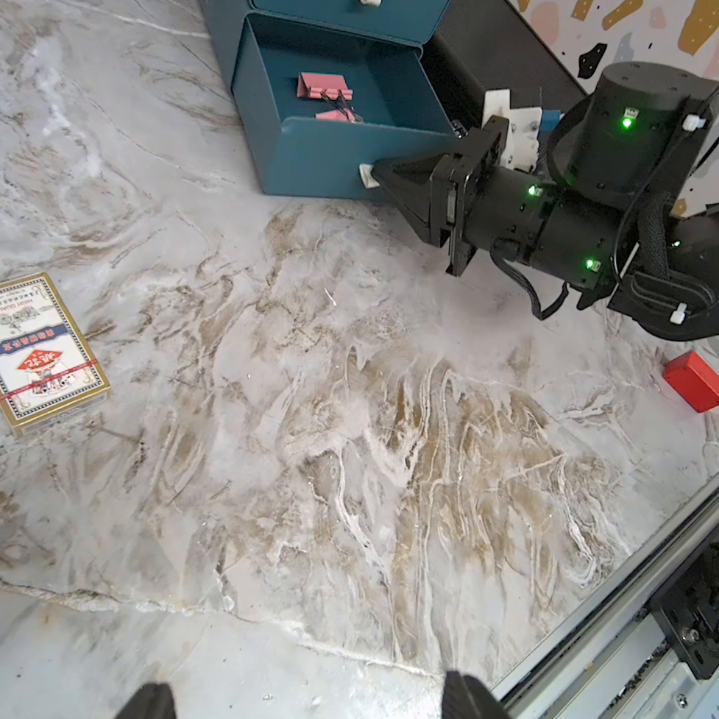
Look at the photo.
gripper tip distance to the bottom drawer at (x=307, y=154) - 16 inches
